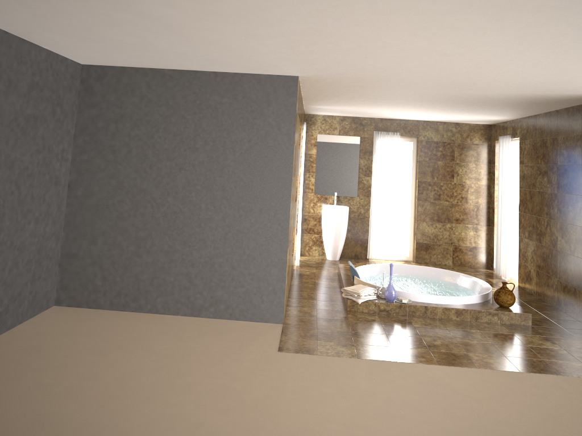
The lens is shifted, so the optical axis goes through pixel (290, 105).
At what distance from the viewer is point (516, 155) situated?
8.37 metres

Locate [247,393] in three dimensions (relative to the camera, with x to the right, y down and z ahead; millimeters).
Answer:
(-298, 1980, 3367)

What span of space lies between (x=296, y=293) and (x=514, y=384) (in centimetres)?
279

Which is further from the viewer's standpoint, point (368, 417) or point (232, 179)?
point (232, 179)

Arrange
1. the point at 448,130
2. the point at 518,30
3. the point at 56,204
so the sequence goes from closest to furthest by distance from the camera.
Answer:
the point at 518,30 < the point at 56,204 < the point at 448,130

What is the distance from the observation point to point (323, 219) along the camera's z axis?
841 centimetres

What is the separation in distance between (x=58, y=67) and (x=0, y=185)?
1.31 metres

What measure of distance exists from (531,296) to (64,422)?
19.8 feet

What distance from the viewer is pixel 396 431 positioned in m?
3.01

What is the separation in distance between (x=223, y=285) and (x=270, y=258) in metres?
0.54

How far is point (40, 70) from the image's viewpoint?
14.7 ft

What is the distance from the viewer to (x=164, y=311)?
4.92m

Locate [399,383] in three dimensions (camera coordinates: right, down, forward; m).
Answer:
(0.81, 2.09, 3.68)

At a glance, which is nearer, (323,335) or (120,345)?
(120,345)

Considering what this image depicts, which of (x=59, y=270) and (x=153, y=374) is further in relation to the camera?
(x=59, y=270)

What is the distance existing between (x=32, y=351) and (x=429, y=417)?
300 cm

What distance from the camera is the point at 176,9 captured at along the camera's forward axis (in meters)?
3.09

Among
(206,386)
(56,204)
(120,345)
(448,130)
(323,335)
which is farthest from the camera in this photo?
(448,130)

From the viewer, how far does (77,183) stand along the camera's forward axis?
512 cm

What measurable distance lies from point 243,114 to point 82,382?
2691 mm

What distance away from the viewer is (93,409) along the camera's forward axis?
3032 mm

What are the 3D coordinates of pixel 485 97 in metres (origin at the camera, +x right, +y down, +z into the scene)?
(2.30, -0.09, 5.82)

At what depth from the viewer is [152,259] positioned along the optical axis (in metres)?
4.99
